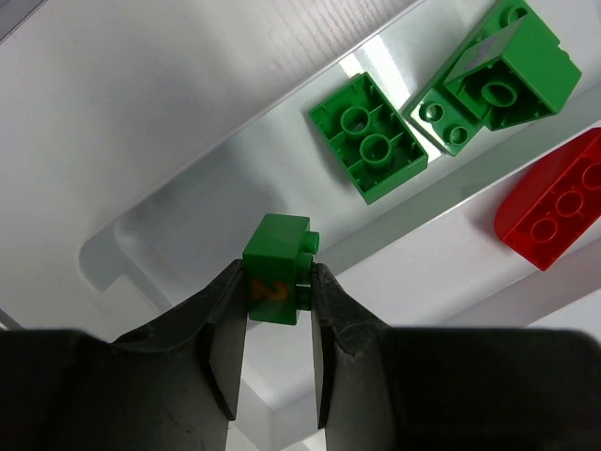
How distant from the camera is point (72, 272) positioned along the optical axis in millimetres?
205

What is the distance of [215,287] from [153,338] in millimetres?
40

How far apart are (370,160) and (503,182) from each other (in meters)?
0.077

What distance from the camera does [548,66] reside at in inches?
5.05

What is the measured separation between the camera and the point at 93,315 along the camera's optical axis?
216 mm

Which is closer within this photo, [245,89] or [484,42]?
[484,42]

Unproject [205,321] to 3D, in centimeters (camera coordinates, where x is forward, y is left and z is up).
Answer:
(8.5, 2.0, -2.1)

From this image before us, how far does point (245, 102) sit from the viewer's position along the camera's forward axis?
0.173 metres

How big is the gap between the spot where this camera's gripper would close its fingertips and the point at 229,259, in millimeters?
61

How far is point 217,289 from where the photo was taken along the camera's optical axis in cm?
10.9

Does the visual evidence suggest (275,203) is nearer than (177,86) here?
No

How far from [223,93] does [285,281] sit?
9.6 centimetres

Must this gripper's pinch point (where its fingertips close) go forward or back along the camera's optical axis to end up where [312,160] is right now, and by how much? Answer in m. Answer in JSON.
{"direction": "forward", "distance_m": 0.034}

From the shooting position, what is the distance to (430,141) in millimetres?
178

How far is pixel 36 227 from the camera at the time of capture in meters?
0.194

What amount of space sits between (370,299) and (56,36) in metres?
0.202

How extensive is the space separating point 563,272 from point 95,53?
0.852ft

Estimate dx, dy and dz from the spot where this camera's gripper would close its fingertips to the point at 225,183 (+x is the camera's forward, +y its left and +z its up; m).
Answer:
(0.038, 0.029, 0.040)

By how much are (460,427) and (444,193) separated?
0.527 feet

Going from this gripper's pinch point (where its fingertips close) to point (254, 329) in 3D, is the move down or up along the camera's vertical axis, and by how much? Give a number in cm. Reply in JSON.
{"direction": "down", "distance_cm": 4.3}

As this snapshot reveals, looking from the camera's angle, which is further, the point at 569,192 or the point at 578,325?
the point at 578,325

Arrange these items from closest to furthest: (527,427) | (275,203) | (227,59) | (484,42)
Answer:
(527,427)
(484,42)
(227,59)
(275,203)

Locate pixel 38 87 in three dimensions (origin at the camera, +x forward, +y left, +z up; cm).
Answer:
(16.9, 11.8, 6.5)

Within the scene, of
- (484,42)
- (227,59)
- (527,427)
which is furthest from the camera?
(227,59)

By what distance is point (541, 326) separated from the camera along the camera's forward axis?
0.221m

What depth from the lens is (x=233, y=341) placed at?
0.341 feet

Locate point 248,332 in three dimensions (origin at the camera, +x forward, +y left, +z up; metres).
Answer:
(0.219, 0.027, -0.061)
